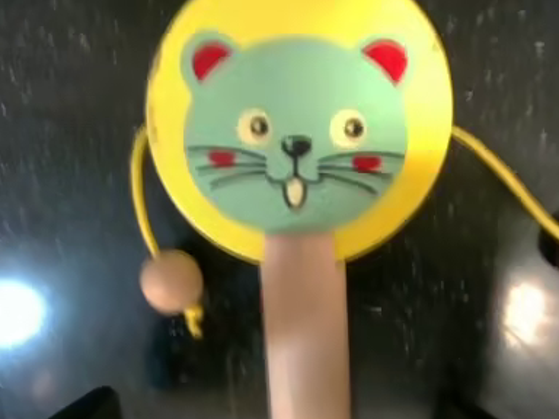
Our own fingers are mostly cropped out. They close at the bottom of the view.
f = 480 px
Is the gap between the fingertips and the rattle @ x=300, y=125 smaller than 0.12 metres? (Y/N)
Y
